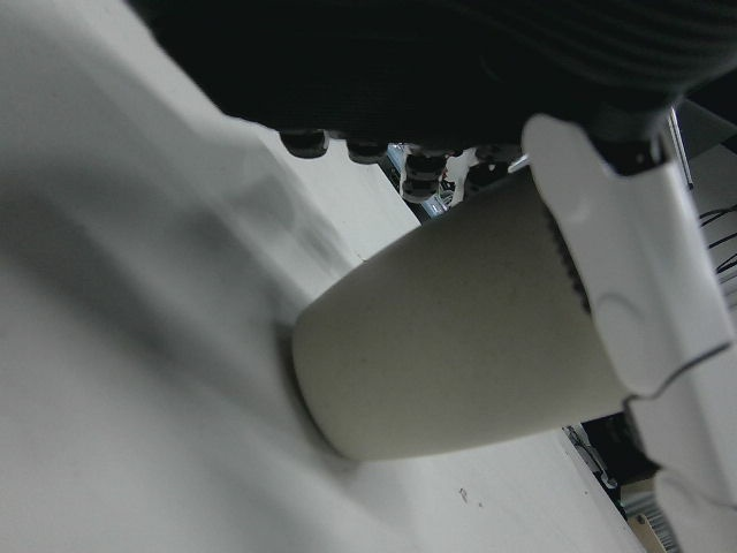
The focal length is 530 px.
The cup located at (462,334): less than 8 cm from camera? No.
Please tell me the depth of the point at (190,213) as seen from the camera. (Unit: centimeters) The depth is 16.5 cm.
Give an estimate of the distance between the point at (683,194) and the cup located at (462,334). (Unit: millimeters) The distance is about 54 mm.
